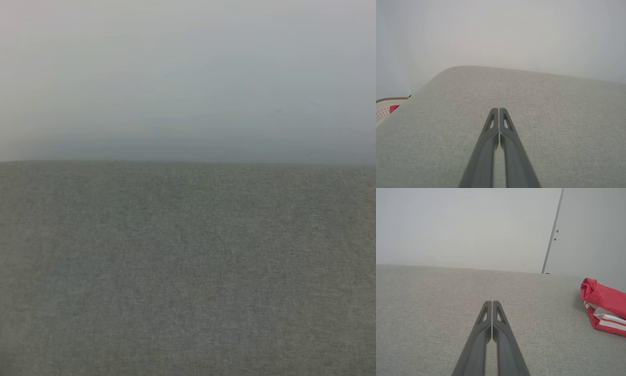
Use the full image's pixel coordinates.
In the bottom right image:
> How far is pixel x=454, y=276 to the jersey at x=618, y=310?
[a] 560mm
[b] 388mm
b
> Pixel x=463, y=299: more than 570mm from the lens or not?
[a] Yes
[b] No
b
> Say which is more distant from the camera: pixel x=575, y=278 or the jersey at x=618, y=310.
[a] pixel x=575, y=278
[b] the jersey at x=618, y=310
a
> Can you estimate how far pixel x=584, y=226 is from pixel x=393, y=348?
[a] 772mm
[b] 1501mm
a
> Estimate how far from the lens pixel x=584, y=226 is.
[a] 602mm
[b] 2171mm
[c] 1143mm
[d] 4124mm
a
> which one closer to camera, pixel x=454, y=276 or pixel x=393, y=348?
[a] pixel x=454, y=276
[b] pixel x=393, y=348
b
